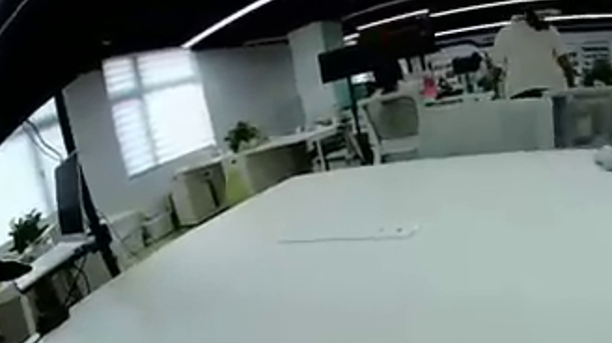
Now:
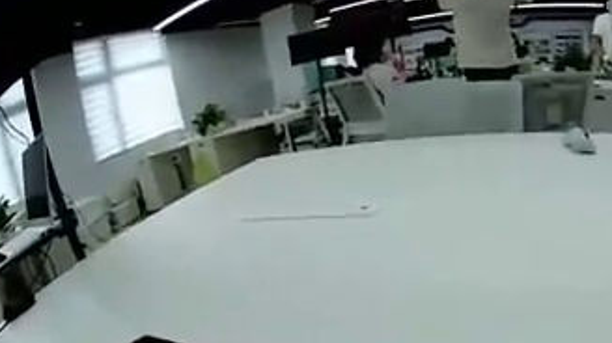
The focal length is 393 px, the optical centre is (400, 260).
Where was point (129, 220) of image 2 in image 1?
[162, 235]
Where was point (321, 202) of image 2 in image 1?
[357, 223]
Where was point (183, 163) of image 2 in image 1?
[216, 179]
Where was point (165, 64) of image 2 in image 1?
[195, 81]
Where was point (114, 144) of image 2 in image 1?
[147, 159]
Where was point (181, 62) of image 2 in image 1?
[212, 79]
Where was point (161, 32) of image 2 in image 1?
[190, 49]
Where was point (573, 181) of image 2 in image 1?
[605, 200]
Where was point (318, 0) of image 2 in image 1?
[346, 17]
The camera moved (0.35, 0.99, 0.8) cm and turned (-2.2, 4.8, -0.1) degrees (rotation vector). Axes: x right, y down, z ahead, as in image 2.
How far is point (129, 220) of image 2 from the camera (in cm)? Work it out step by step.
Match in image 1: (162, 235)
Lens distortion: too large to triangulate
Depth ≈ 421.4 cm
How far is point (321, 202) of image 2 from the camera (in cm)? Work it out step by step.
Match in image 1: (357, 223)
Lens distortion: small
Without the rotation = (357, 223) rotated by (2.2, -4.8, 0.1) degrees = (323, 207)
Parallax in y = 207 − 202 = 5 px, too small to triangulate
Depth ≈ 73.2 cm
